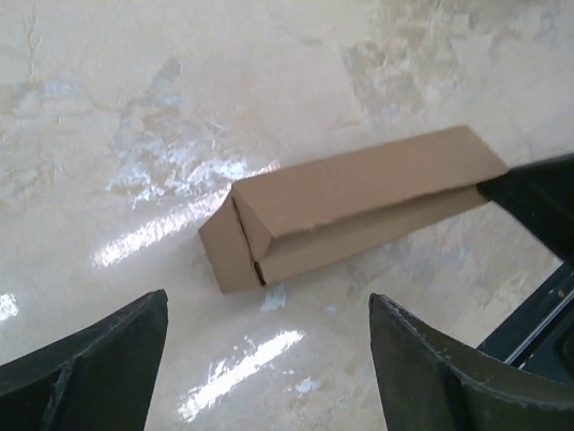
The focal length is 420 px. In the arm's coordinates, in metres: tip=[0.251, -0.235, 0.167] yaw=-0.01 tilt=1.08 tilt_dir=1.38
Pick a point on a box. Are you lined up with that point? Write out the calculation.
Box: pixel (288, 222)
Spot straight below the gripper: (201, 310)
Error right in the picture ~ 0.023 m
Error up in the picture ~ 0.039 m
Picture right, in the arm's axes = (cos(yaw), sin(yaw)) = (cos(-0.01), sin(-0.01)) = (1.000, -0.010)
Picture up, in the arm's axes = (-sin(yaw), cos(yaw)) = (0.010, 1.000)
Move = error right * picture right + error up * picture up = 0.023 * (1.000, -0.010) + 0.039 * (0.010, 1.000) = (0.023, 0.039) m
Goal = tip + move = (0.251, -0.235) + (0.023, 0.039) = (0.274, -0.196) m
Distance to move = sqrt(0.023**2 + 0.039**2) = 0.045 m
Lined up (within 0.02 m)? 0.045 >= 0.02, so no
